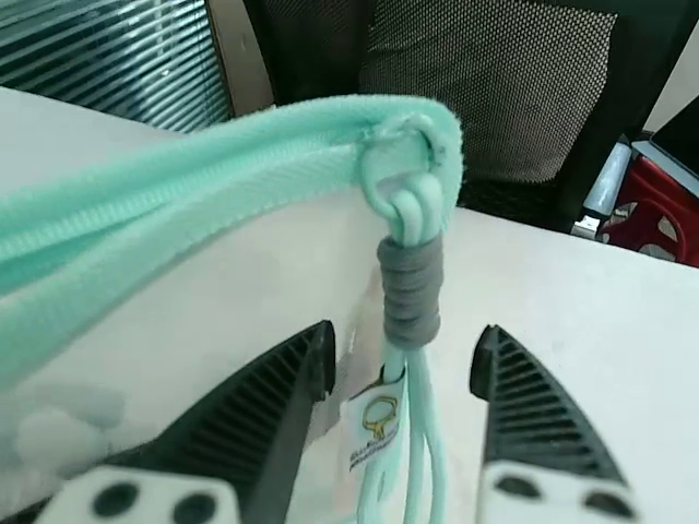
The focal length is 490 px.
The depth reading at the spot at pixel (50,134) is fifty centimetres.
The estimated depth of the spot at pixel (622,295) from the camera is thirty-nine centimetres.
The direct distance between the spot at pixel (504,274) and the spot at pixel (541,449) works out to thirty-two centimetres.
